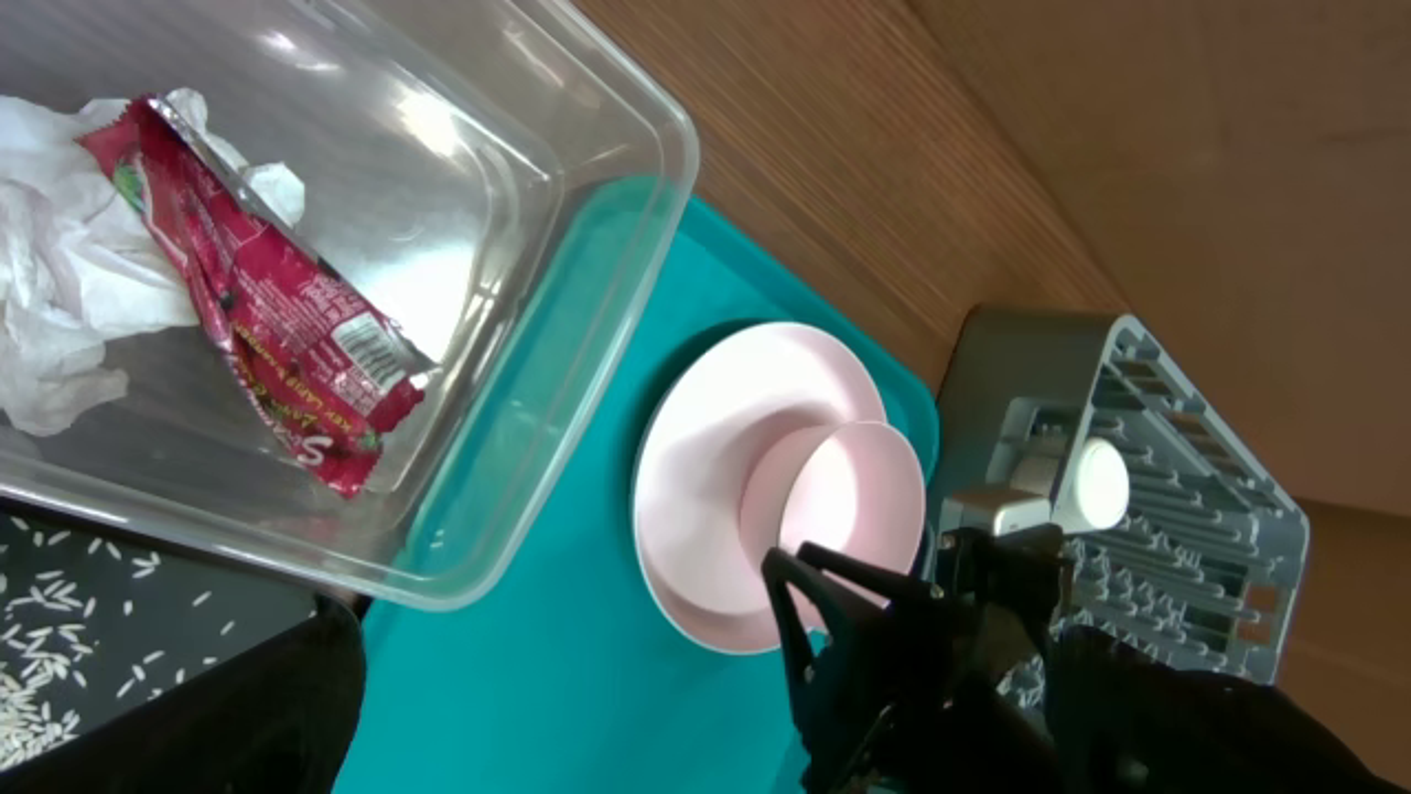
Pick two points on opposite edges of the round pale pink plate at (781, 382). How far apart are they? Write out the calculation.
Actual span ≈ 17.7 cm
Opposite edges: (673, 620), (811, 329)
Span in the image = √((811 − 673)² + (620 − 329)²) = 322 px
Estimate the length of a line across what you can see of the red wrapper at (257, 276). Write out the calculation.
Actual span ≈ 13.0 cm
Opposite edges: (130, 107), (380, 440)
Span in the image = √((380 − 130)² + (440 − 107)²) = 416 px
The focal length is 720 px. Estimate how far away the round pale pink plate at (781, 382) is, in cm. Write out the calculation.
Distance = focal length × actual span / span in the image = 720 × 17.7 / 322 = 39.6 cm
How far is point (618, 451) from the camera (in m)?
0.364
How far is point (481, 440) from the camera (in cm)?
30.6
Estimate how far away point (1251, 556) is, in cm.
74.0
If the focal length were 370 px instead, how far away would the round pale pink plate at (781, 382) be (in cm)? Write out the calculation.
Distance = focal length × actual span / span in the image = 370 × 17.7 / 322 = 20.3 cm
